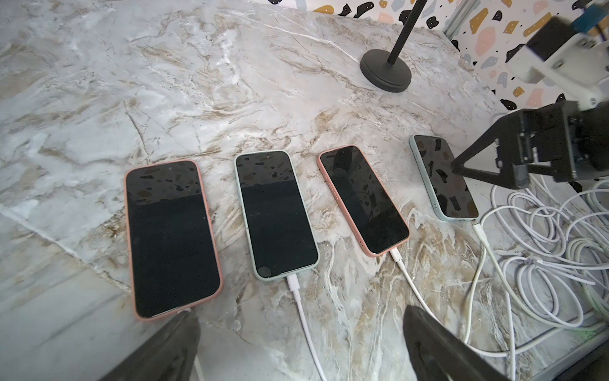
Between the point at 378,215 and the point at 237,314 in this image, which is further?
the point at 378,215

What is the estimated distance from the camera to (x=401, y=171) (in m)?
0.338

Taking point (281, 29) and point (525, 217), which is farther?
point (281, 29)

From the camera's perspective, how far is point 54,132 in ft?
0.780

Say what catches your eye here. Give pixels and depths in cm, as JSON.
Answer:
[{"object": "green-cased phone", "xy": [276, 214], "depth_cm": 24.5}, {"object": "desk", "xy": [230, 83], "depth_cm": 33.5}]

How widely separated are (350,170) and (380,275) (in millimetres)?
133

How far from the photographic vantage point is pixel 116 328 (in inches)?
7.01

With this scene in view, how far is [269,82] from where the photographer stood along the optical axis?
0.358 m

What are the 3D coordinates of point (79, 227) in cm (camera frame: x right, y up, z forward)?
(-21.1, -2.6, 20.3)

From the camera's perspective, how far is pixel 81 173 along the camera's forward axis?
22.5 centimetres

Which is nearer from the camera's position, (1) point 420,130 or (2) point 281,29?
(1) point 420,130

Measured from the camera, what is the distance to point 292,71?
1.263ft

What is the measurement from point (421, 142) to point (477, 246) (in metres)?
0.171

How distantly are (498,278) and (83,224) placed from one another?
0.493 meters

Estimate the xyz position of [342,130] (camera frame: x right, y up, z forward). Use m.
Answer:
(0.068, 0.104, 0.348)

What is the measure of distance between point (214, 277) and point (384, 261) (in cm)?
19.3

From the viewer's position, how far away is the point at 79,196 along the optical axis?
8.46 inches

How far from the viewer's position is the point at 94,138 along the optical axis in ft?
0.803
